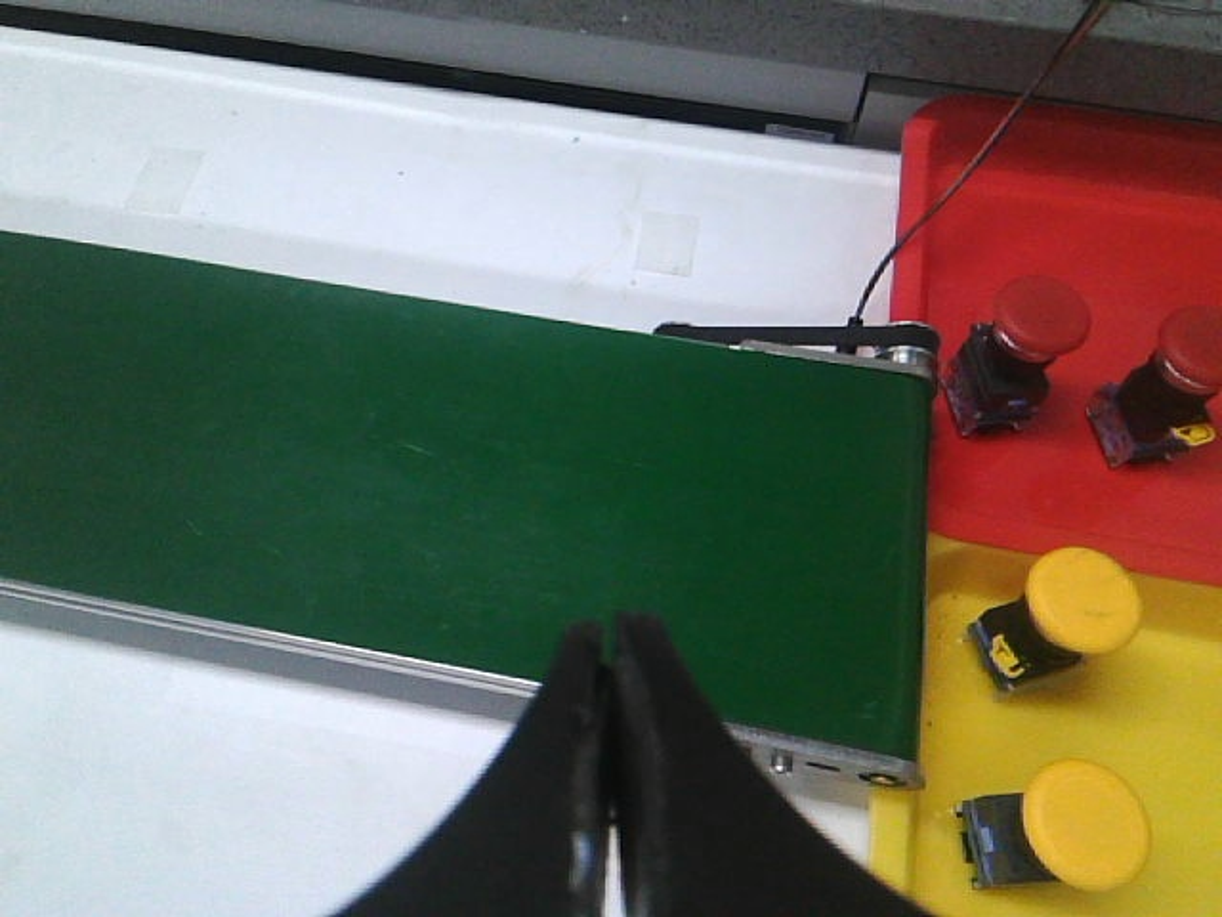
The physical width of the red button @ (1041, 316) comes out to 0.037 m.
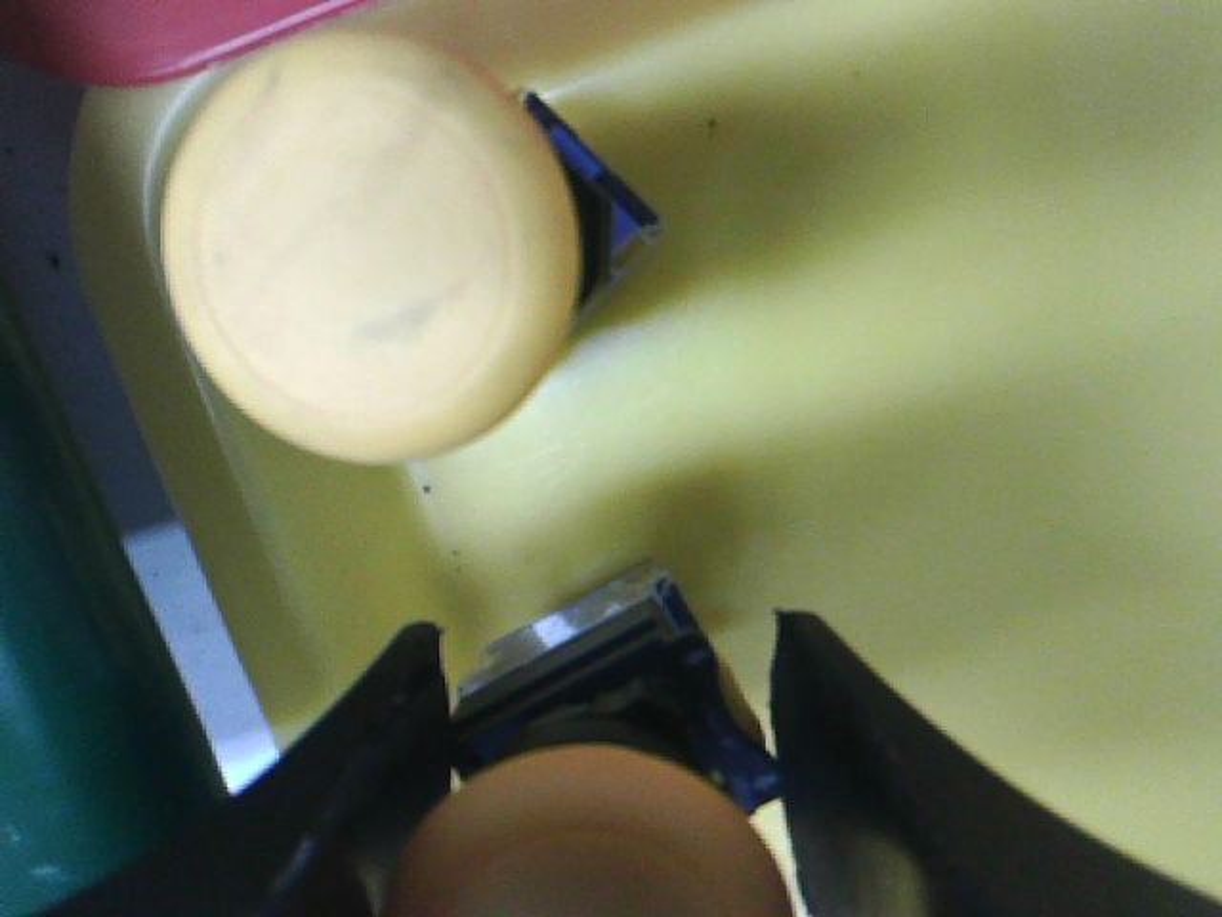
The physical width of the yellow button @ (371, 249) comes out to 0.037 m.
